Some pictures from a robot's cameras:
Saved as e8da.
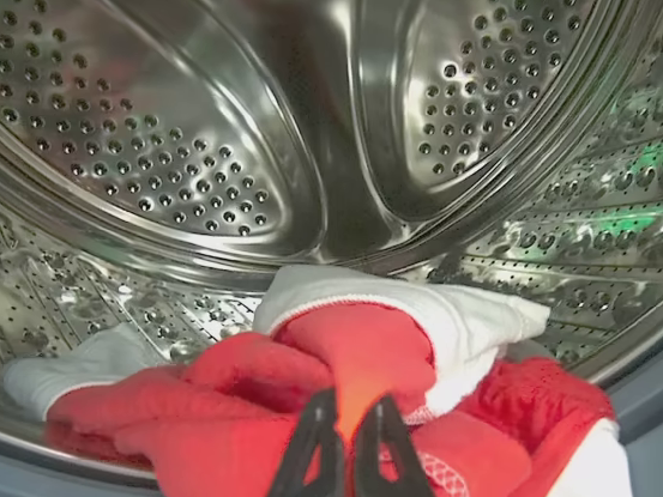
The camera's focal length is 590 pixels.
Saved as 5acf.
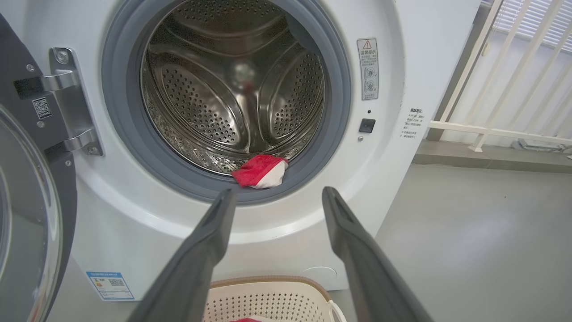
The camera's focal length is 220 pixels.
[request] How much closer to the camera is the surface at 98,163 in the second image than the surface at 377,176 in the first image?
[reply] 161 millimetres
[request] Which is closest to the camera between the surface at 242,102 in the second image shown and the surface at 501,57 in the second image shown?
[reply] The surface at 242,102 in the second image shown
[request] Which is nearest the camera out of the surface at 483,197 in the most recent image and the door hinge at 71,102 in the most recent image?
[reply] The door hinge at 71,102 in the most recent image
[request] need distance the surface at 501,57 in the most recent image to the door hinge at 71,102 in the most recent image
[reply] 2005 millimetres
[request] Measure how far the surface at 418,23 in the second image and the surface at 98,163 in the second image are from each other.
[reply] 480 millimetres
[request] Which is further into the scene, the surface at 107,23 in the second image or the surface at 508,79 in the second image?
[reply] The surface at 508,79 in the second image
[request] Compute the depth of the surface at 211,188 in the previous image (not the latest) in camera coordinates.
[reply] 483 millimetres
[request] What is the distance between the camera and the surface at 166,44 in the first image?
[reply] 419 millimetres
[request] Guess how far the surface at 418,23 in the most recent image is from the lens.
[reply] 260 millimetres
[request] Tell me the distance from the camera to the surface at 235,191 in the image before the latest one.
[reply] 484 millimetres
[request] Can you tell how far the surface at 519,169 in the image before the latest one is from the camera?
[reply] 470 millimetres
